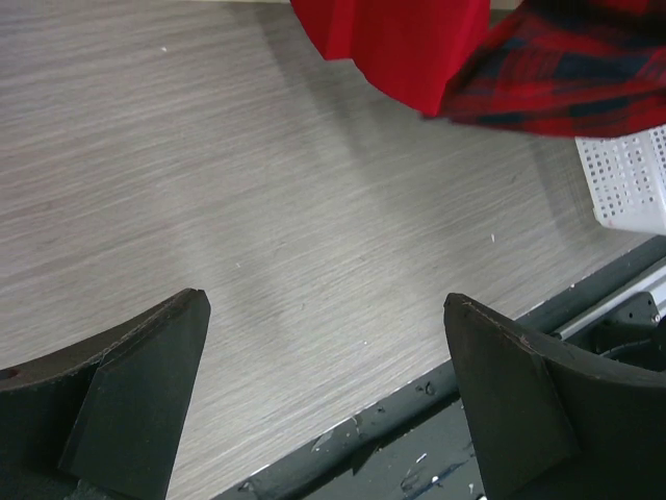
Is the surface at (178, 129) more in the foreground than the surface at (418, 351)?
Options: No | Yes
Yes

Are the camera and the surface at (24, 389) separated by more than 4.6 cm?
Options: No | Yes
Yes

Nearer to camera: the surface at (13, 178), or the surface at (469, 359)?
Options: the surface at (13, 178) | the surface at (469, 359)
the surface at (469, 359)

Could you estimate how far the surface at (331, 383) is from the camera?
Options: 38.4 cm | 12.4 cm | 18.0 cm | 26.3 cm
38.4 cm

So how far away from us is the surface at (163, 171) in this picture?
Options: 35.2 cm | 169.9 cm | 100.6 cm | 59.5 cm
35.2 cm

Calculate the distance from the surface at (163, 171) to the surface at (331, 383).
Options: 101.0 cm | 12.0 cm | 49.6 cm | 24.4 cm
24.4 cm

Give me the direct distance from the surface at (24, 389) to the surface at (418, 351).
Options: 38.9 cm | 81.1 cm | 168.9 cm | 18.7 cm
38.9 cm

